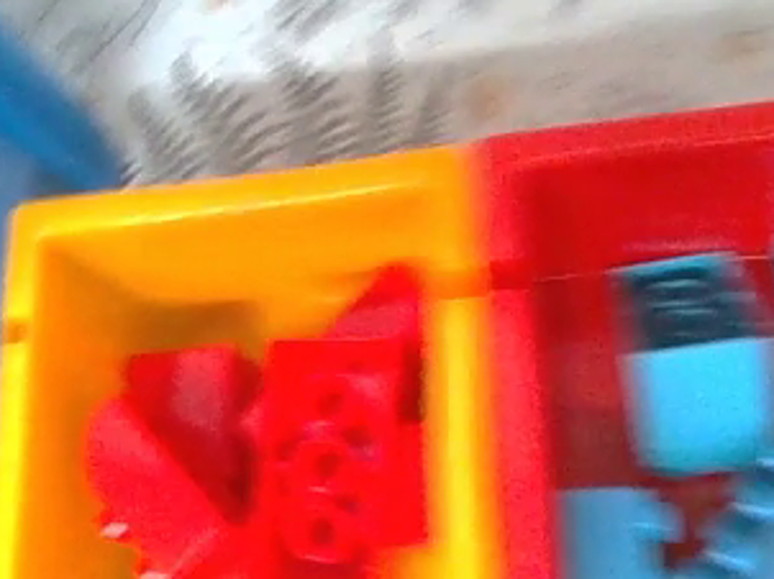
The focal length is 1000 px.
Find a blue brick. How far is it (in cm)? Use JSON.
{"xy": [700, 367], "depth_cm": 24.3}
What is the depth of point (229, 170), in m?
0.339
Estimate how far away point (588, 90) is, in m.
0.314
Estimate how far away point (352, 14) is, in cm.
34.5
